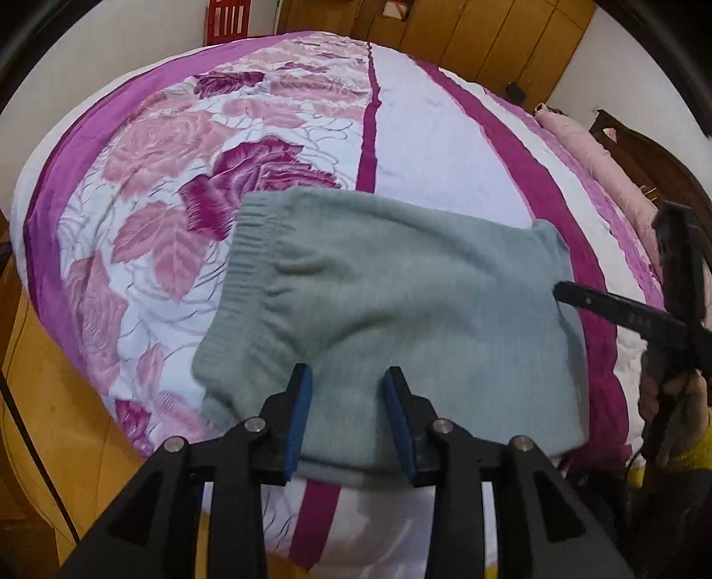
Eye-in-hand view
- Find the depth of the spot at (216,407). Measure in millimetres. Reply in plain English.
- The camera is separated from the spot at (216,407) by 102 millimetres.
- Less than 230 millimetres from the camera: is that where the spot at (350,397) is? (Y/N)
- Y.
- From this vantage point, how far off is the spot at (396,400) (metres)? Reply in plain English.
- The camera sees the spot at (396,400) at a depth of 0.096 metres.
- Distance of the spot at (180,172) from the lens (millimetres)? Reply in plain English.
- The estimated depth of the spot at (180,172) from the camera is 168 millimetres.
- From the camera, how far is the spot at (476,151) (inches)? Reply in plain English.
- The z-distance from the camera to the spot at (476,151) is 12.1 inches.
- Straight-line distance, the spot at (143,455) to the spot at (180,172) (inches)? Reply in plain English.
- The actual distance between the spot at (143,455) and the spot at (180,172) is close to 8.2 inches.
